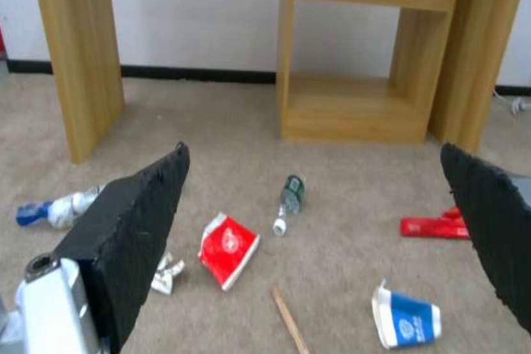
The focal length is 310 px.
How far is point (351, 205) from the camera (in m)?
0.90
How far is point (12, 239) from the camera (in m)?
0.70
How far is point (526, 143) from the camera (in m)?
1.32
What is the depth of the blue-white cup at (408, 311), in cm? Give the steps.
Actual size ≈ 12.8 cm
Edge pixels: (372, 316), (439, 307)
Size in pixels = sqrt((439 - 372)^2 + (316 - 307)^2) = 68 px
Depth = focal length * actual size / size in pixels = 310 * 12.8 / 68 = 58.4 cm
